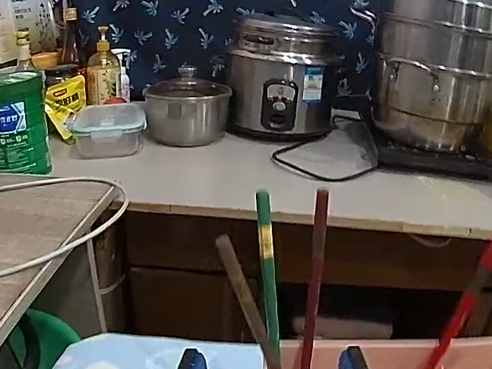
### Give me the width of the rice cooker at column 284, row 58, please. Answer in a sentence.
The rice cooker at column 284, row 58 is roughly 23.3 centimetres across.

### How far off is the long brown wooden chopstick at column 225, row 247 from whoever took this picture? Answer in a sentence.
Looking through the camera, the long brown wooden chopstick at column 225, row 247 is about 25.0 centimetres away.

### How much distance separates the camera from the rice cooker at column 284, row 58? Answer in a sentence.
The camera sees the rice cooker at column 284, row 58 at a depth of 89.0 centimetres.

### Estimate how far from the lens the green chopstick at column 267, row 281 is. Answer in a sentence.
The range from the camera to the green chopstick at column 267, row 281 is 26.9 centimetres.

